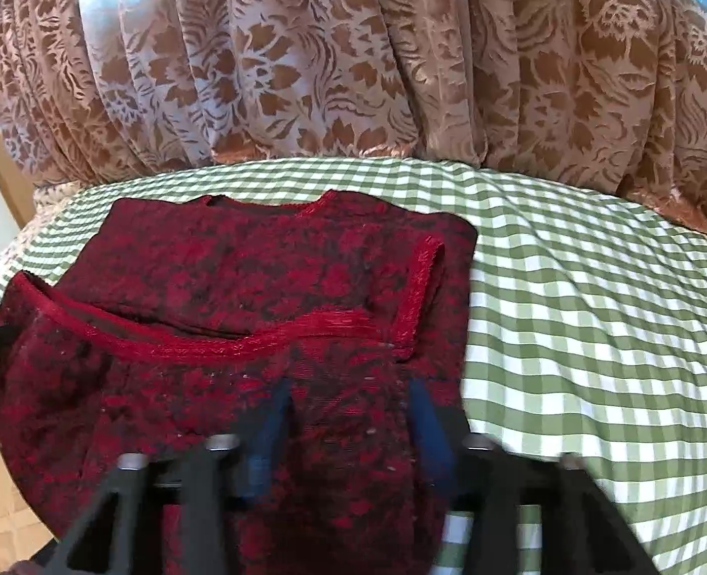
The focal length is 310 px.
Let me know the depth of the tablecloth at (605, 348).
0.190 meters
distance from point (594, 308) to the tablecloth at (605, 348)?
0.046 meters
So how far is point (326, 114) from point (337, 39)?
0.135 meters
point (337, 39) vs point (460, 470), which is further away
point (337, 39)
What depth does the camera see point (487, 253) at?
0.285 meters
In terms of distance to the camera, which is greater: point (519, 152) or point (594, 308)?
point (519, 152)
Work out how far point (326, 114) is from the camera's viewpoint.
0.452 meters
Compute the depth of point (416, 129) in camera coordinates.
0.423 meters
